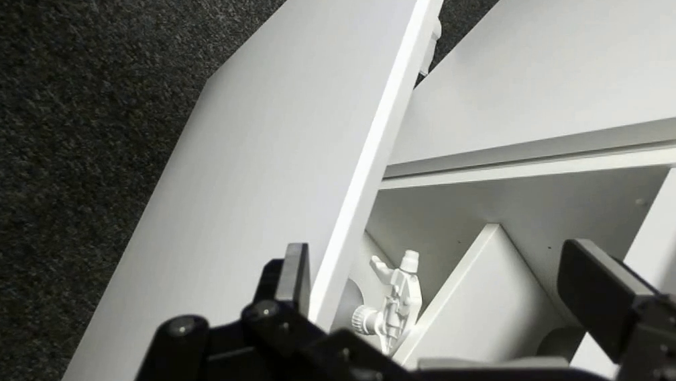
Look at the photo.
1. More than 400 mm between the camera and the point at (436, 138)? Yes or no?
yes
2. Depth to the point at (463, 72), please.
73.6 cm
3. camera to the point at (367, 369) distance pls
8.6 cm
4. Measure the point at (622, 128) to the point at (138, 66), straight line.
67.6 cm
